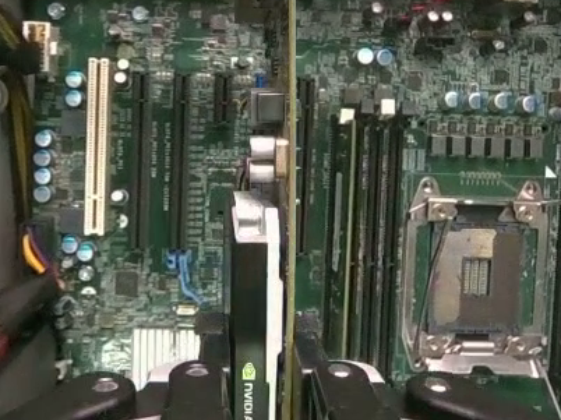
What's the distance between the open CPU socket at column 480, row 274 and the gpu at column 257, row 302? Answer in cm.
That's roughly 20.5 centimetres.
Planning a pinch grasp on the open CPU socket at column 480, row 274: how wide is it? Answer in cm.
7.8 centimetres, roughly.
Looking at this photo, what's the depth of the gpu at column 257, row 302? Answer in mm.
It's 131 millimetres away.
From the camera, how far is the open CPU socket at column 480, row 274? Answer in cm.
The open CPU socket at column 480, row 274 sits about 29.0 centimetres away.
